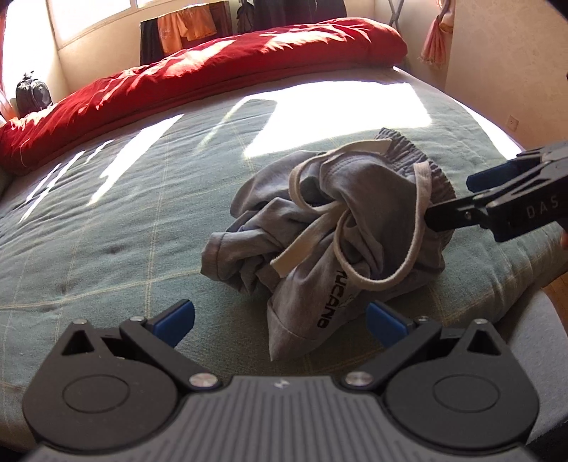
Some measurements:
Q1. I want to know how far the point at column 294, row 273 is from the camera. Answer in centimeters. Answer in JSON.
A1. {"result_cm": 19.4}

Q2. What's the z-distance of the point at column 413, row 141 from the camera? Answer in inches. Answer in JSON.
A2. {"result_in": 18.1}

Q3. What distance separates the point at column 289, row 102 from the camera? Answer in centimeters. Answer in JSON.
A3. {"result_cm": 61.3}

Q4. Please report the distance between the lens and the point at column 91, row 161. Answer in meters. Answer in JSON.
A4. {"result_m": 0.558}

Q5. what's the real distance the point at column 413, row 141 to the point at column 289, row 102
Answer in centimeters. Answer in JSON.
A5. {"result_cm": 32.8}

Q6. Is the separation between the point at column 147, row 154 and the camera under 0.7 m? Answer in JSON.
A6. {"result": true}

